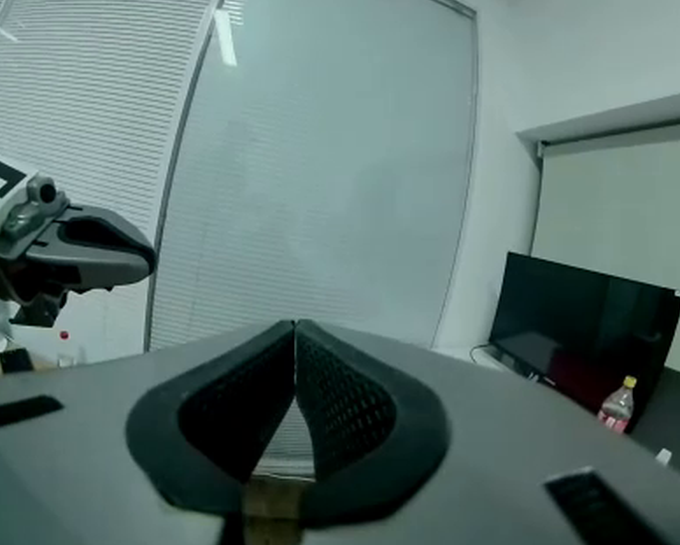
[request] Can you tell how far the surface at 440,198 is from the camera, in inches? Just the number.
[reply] 41.0
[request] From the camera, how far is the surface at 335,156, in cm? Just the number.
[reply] 88.3
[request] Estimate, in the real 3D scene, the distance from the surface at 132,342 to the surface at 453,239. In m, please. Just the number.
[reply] 1.354
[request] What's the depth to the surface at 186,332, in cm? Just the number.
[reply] 93.3
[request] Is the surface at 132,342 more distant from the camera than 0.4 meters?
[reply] yes
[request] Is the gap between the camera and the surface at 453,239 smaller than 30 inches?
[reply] no
